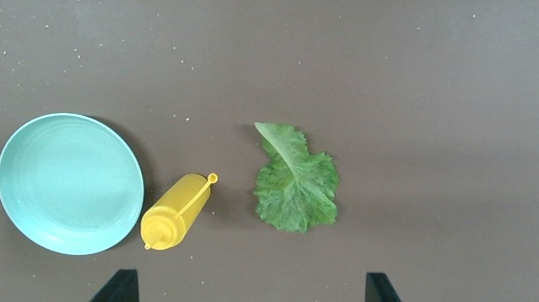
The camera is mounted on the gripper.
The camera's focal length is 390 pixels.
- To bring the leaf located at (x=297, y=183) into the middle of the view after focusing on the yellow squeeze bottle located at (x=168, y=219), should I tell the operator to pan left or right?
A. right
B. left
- A
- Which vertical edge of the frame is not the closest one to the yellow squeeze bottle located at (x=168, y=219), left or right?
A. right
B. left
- A
